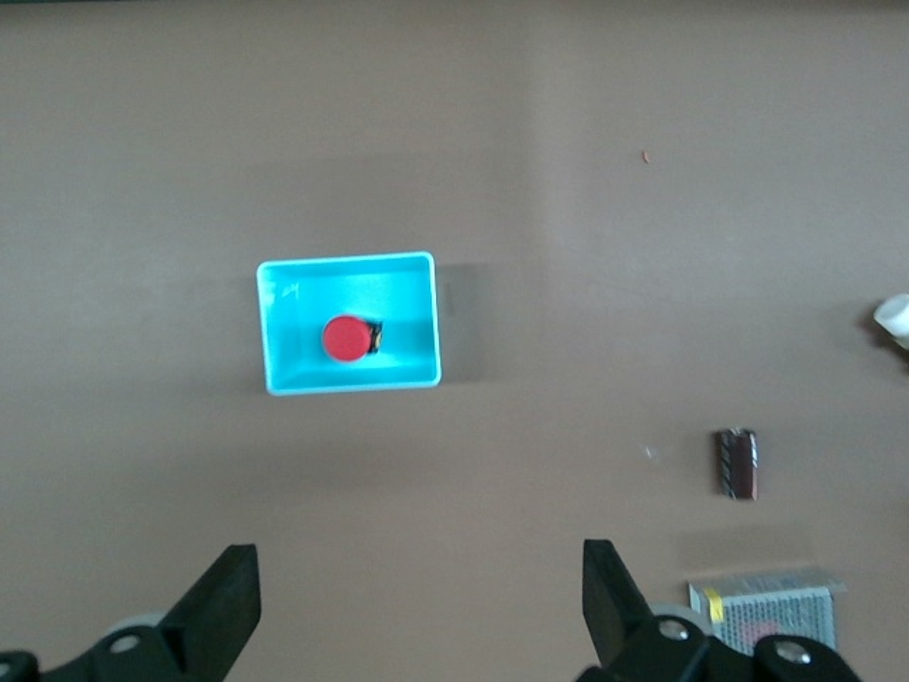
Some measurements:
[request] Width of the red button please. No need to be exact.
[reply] 39 mm
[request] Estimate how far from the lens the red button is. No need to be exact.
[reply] 439 mm
